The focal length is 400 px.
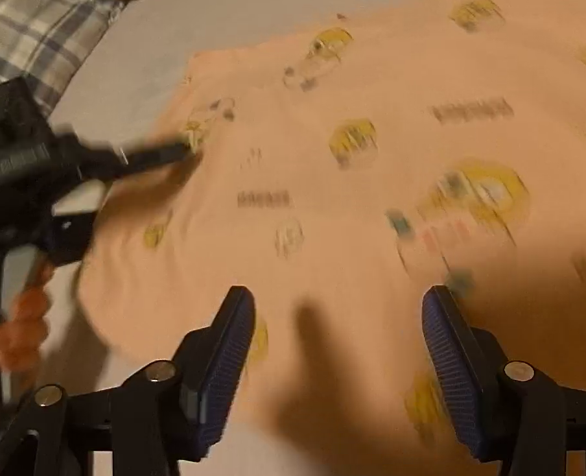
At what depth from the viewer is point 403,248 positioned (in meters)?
0.130

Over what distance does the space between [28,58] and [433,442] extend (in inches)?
27.55

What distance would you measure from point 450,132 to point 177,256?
0.136 m

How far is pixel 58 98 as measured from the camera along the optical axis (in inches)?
22.04

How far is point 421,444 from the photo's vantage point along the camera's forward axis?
0.363 feet

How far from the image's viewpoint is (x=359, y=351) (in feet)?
0.427

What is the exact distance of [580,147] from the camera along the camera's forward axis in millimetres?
106

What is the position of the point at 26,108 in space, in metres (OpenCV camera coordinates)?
(-0.140, -0.062, 0.173)

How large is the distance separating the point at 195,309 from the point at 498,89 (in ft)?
0.508

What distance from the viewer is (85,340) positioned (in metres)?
0.262

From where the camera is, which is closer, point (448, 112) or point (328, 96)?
point (448, 112)

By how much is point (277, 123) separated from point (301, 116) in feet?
0.047

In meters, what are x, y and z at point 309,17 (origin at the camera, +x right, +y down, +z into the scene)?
(0.009, -0.163, 0.274)

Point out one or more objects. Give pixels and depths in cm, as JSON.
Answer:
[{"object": "shirt", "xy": [471, 151], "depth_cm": 13.0}]

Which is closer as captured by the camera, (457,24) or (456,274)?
(456,274)

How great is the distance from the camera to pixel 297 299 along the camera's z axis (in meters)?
0.150

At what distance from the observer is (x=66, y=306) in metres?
0.294

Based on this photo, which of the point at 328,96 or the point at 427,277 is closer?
the point at 427,277
